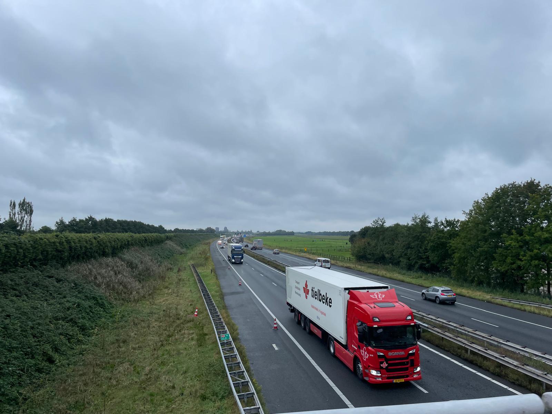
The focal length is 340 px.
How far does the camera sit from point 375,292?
15852mm

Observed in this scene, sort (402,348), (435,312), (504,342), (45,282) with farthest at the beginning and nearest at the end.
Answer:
(435,312)
(45,282)
(504,342)
(402,348)

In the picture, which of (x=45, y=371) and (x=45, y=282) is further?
(x=45, y=282)

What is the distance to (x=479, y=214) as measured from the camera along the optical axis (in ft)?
150

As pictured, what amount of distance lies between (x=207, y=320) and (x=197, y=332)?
8.52 feet

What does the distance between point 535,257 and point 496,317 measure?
48.9 ft

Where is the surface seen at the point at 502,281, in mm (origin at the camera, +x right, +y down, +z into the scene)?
(29049, 9521, 43219)

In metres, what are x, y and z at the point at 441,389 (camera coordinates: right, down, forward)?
(6.75, 7.44, 13.77)

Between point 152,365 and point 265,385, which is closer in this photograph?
point 265,385

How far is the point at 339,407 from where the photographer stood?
13.0m

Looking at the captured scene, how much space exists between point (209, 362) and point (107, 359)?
5765 millimetres

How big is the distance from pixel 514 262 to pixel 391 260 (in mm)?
27763

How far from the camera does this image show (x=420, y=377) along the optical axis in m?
13.8

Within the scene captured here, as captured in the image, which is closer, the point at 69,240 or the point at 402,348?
the point at 402,348

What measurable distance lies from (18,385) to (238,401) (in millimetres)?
9523

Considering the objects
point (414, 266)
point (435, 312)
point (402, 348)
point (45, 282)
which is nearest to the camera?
point (402, 348)

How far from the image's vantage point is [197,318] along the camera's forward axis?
992 inches

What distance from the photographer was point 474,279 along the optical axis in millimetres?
46156

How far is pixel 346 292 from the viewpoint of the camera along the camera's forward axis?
53.3ft

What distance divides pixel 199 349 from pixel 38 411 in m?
7.70

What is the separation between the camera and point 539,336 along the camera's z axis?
21719 mm

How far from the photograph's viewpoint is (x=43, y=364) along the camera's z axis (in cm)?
1595

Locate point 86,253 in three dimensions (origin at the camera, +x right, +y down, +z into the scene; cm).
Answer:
(-1903, 470, 3394)
